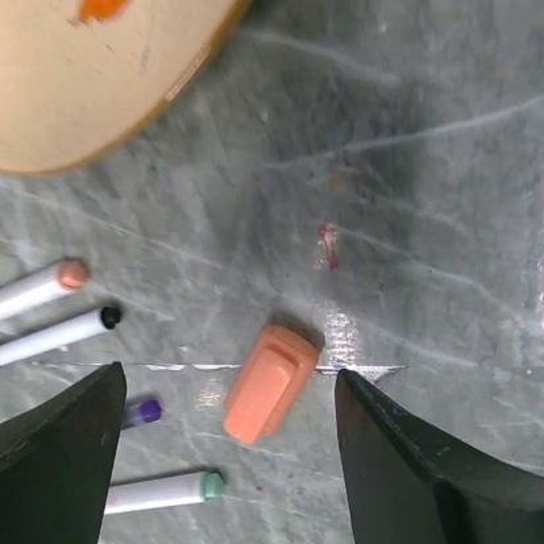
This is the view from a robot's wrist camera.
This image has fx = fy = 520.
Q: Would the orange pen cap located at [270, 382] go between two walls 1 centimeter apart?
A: No.
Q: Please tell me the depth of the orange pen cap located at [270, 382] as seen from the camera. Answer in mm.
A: It's 187 millimeters away.
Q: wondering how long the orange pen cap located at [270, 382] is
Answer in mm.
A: I'd say 48 millimeters.
